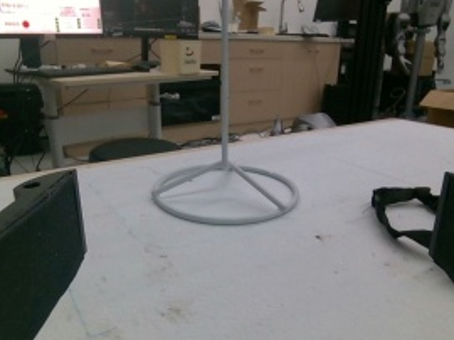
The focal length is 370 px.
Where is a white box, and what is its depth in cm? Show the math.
Pixel: (179, 51)
Edge pixels: (160, 56), (199, 56)
Span in the image = 199 - 160 = 39 px
True span ~ 17.6 cm
Depth = focal length * true span / span in the image = 370 * 17.6 / 39 = 167.0 cm
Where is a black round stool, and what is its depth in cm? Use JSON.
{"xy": [120, 148], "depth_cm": 126.5}
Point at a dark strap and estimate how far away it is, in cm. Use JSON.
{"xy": [387, 196], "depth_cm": 31.8}
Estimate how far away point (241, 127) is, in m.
3.199
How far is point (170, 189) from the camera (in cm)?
35.7
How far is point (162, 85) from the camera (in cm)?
267.0
